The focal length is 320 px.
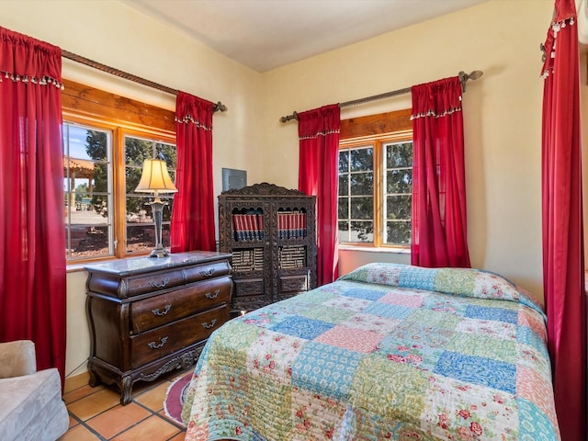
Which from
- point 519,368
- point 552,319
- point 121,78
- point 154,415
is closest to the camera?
point 519,368

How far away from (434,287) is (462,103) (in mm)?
1577

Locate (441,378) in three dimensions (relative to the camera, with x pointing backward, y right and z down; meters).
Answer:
(-1.14, 0.52, 0.56)

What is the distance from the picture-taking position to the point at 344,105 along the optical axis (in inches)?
128

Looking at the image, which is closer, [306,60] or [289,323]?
[289,323]

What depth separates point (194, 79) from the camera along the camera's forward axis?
3168 millimetres

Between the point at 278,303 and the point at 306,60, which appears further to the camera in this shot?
the point at 306,60

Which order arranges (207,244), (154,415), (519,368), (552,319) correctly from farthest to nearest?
(207,244), (154,415), (552,319), (519,368)

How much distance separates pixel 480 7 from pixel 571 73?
152 centimetres

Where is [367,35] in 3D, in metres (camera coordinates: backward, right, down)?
(-3.12, 0.71, -1.79)

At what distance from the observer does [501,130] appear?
259cm

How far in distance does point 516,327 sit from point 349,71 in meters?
2.74

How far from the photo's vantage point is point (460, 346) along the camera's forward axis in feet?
4.62

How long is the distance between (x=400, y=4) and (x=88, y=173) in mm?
2836

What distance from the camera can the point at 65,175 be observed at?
2.41 metres

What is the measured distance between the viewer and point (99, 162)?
2.60 meters

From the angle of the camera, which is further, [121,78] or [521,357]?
[121,78]

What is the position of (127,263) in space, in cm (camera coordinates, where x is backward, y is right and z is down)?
(-237, -122, 31)

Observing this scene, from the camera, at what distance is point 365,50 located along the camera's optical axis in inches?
127

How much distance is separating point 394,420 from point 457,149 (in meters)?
2.24

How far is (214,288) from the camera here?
2.66 m

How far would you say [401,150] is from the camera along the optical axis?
3146 mm

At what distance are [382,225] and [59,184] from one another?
2.69 metres
